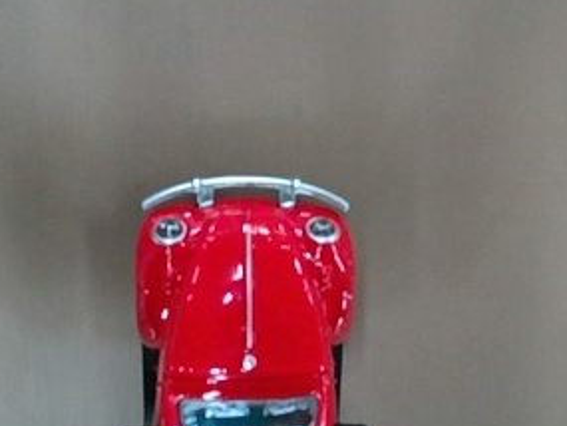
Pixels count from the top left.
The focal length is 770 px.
(1) Point (x=0, y=66) or point (x=418, y=313), which one's closer? Answer in a sentence.
Solution: For point (x=418, y=313) versus point (x=0, y=66), closer to the camera is point (x=0, y=66).
(2) please estimate depth for point (x=500, y=50)
Tell me briefly.
Solution: Point (x=500, y=50) is at a depth of 6.6 in.
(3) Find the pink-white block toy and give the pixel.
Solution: I can't tell, because I don't see any pink-white block toy.
